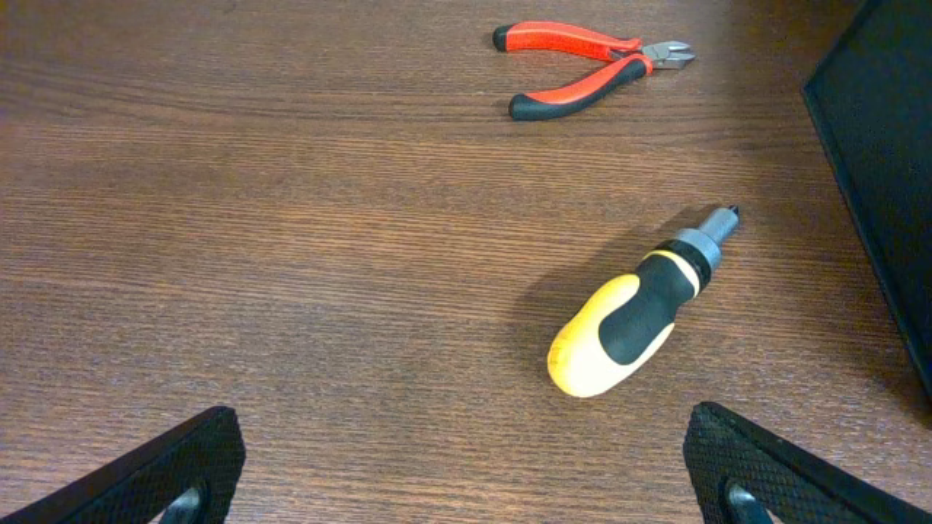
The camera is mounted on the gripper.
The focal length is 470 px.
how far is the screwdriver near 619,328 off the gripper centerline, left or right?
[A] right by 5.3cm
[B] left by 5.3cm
A
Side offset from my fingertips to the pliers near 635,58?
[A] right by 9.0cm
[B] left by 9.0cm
A
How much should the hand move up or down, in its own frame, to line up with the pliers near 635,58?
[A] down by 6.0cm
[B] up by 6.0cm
B
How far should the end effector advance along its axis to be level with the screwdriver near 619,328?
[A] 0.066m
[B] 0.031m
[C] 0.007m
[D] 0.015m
A
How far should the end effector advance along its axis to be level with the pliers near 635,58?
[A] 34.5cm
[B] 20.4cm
B
